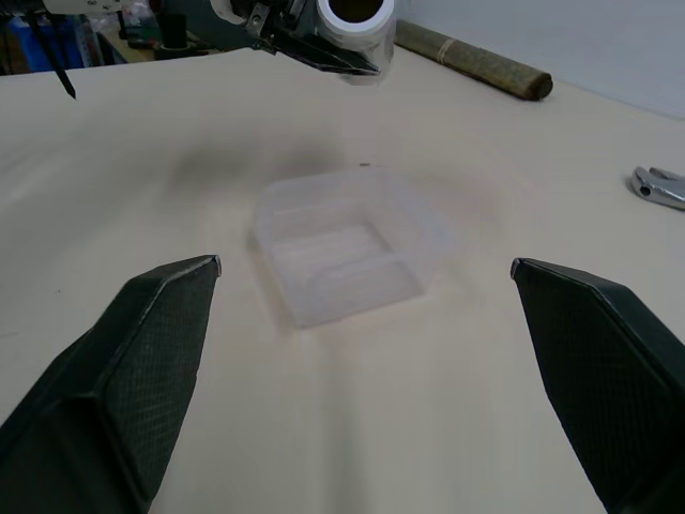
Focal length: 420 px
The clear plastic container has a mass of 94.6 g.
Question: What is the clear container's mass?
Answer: The clear container's mass is 94.6 g.

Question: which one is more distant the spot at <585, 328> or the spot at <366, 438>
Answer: the spot at <366, 438>

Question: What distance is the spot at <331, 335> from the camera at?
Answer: 25.2 centimeters

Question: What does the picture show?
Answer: It shows a gripper's view of a clear plastic container on a pale table, with a few other objects around it.

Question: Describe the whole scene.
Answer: A translucent plastic container sits on a pale tabletop between two dark gripper fingers. Behind it are a dark brownish cylinder, part of some robotic equipment and a silver metal object at the right edge. Some blurry clutter is visible in the upper left corner.

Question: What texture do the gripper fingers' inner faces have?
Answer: They have a fine, grid-like texture.

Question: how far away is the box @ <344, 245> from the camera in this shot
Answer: 30.9 centimeters

